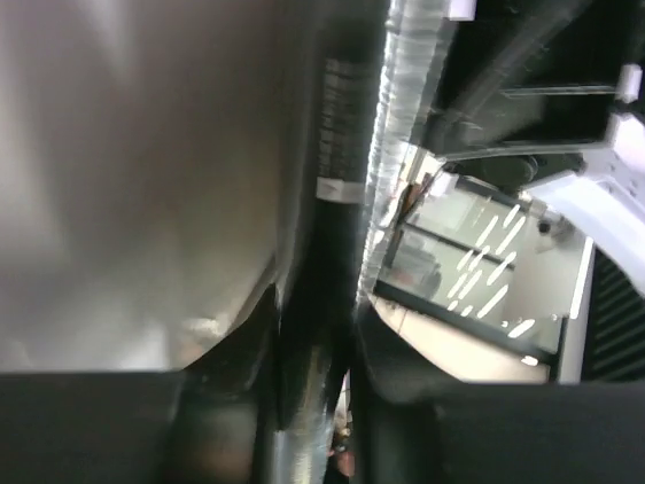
Operator: Looking at this photo, what's the depth of the spot at (339, 67)? Give it in inches. Format: JSON
Robot: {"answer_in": 2.7}
Operator: Judge whether the spot at (130, 281) lies more than 3 in away from the camera. Format: JSON
Robot: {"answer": true}
Operator: Depth to the spot at (426, 260), please. Give it in inches. Format: JSON
Robot: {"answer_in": 168.7}
Operator: What distance is the spot at (88, 301) from the camera at? Give it in inches. Format: JSON
Robot: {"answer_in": 3.9}
Operator: What's the range from the camera to the spot at (217, 127)? Give it in inches. Format: JSON
Robot: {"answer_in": 4.9}
Operator: Going by depth from the camera, is the spot at (548, 232) the nearer one relative to the spot at (136, 279)? Format: JSON
Robot: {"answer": false}
Operator: In three-dimensional space, how far apart are the spot at (136, 279) and the spot at (217, 127)? Give it in inches. Format: JSON
Robot: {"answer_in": 1.8}
Operator: Please give distance of the spot at (339, 67) from the spot at (130, 281). Give it in inches. Format: JSON
Robot: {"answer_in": 3.0}
